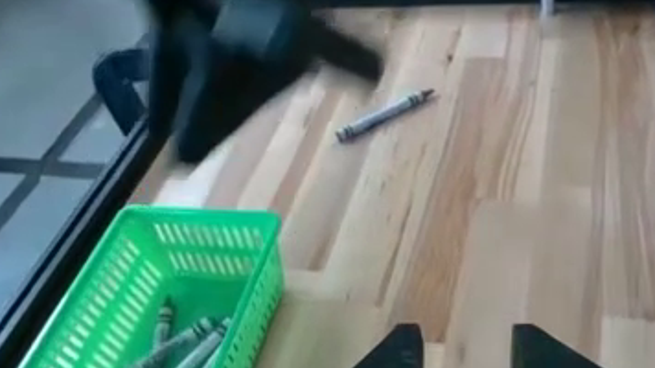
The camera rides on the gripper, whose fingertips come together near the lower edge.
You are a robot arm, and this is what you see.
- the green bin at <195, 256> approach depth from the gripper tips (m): 0.27
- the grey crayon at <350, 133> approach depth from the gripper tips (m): 0.39
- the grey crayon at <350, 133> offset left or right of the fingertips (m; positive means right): -0.07
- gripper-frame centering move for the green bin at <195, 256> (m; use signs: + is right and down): [-0.16, 0.08]
